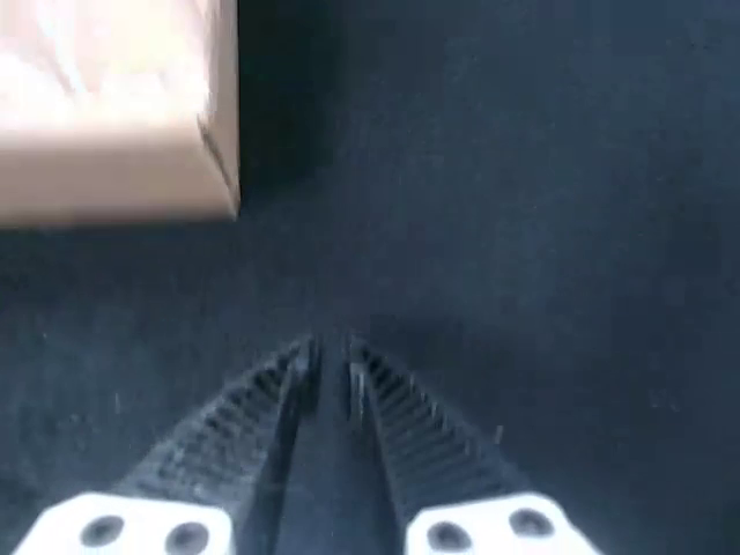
Pixel x=547, y=266 has a depth from the camera of 16.4 centimetres.
The camera sees pixel x=673, y=353 at a depth of 16.0 centimetres.
In camera coordinates, pixel x=478, y=261 has a depth of 16.4 centimetres.
Between pixel x=35, y=360 and pixel x=397, y=39, the object deeper in the scene is pixel x=397, y=39.
